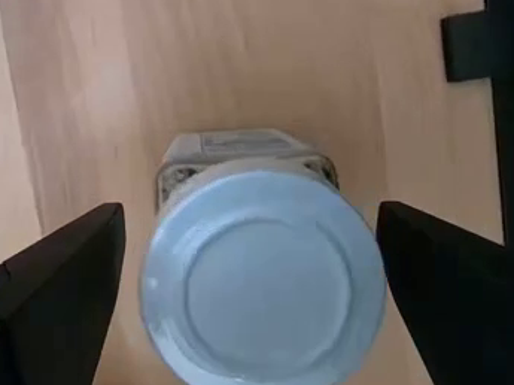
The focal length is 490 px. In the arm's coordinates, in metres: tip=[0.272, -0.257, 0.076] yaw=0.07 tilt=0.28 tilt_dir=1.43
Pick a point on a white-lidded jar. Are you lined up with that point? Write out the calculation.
White-lidded jar: pixel (264, 279)
Where the gripper would land: (245, 229)
Offset right in the image ≈ 0.001 m
Offset up in the image ≈ -0.003 m
Image right, in the arm's axes = (cos(yaw), sin(yaw)) = (cos(0.07), sin(0.07)) = (0.998, 0.070)
Image up, in the arm's axes = (-sin(yaw), cos(yaw)) = (-0.070, 0.998)
Move = offset right × image right + offset up × image up = 0.001 × (0.998, 0.070) + (-0.003) × (-0.070, 0.998) = (0.001, -0.003) m
Target = tip + move = (0.272, -0.257) + (0.001, -0.003) = (0.273, -0.260) m
Length of the move = √(0.001² + (-0.003)²) = 0.003 m
Lined up (within 0.02 m)? 0.003 < 0.02, so yes
